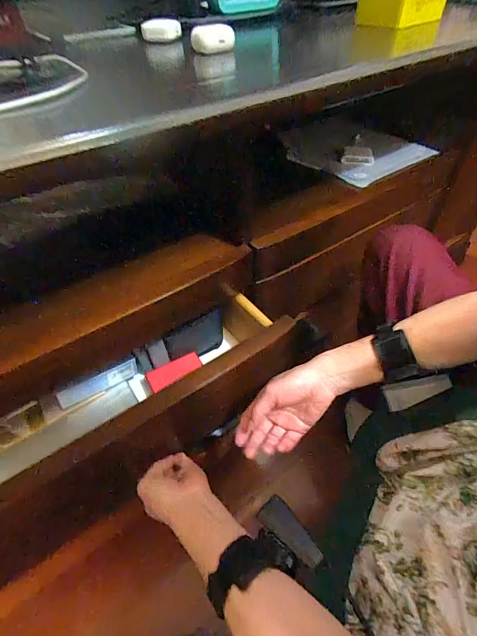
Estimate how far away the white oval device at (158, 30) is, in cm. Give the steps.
Endpoints: (140, 30), (182, 30)
Physical span: about 5.7 cm
Apparent span = 182 - 140 = 42 px
Focal length: about 340 px
Depth = focal length * physical span / apparent span = 340 * 5.7 / 42 = 46.1 cm
